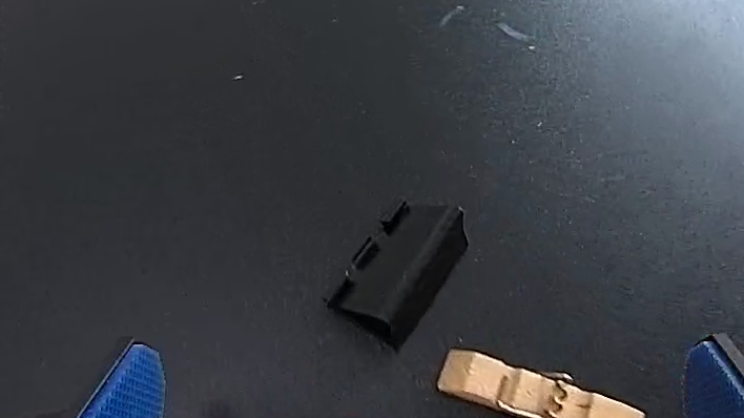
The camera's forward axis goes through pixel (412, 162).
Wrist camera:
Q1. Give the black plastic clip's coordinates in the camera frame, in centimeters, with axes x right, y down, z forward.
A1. (-0.8, 2.8, 17.3)

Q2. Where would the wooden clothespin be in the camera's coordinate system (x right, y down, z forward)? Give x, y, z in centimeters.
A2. (1.2, 5.4, 16.5)

